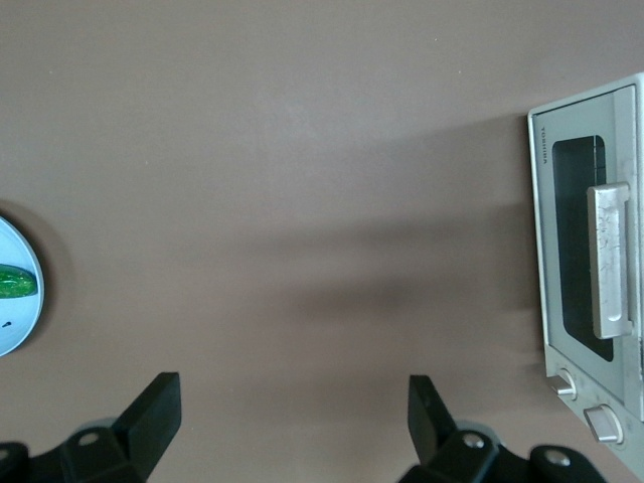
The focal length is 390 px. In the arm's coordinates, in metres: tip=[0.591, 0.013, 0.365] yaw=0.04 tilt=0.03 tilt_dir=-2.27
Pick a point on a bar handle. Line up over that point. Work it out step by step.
Bar handle: pixel (607, 198)
Where the gripper would land: (326, 239)
Error right in the image ≈ 0.237 m
Error up in the image ≈ 0.058 m
Image right, in the arm's axes = (cos(yaw), sin(yaw)) = (cos(0.04), sin(0.04)) = (0.999, 0.040)
Image up, in the arm's axes = (-sin(yaw), cos(yaw)) = (-0.040, 0.999)
Move = error right × image right + error up × image up = 0.237 × (0.999, 0.040) + 0.058 × (-0.040, 0.999) = (0.234, 0.067) m
Target = tip + move = (0.591, 0.013) + (0.234, 0.067) = (0.825, 0.080) m
Distance to move = √(0.234² + 0.067²) = 0.243 m
Already lined up (within 0.02 m)? 0.243 ≥ 0.02, so no
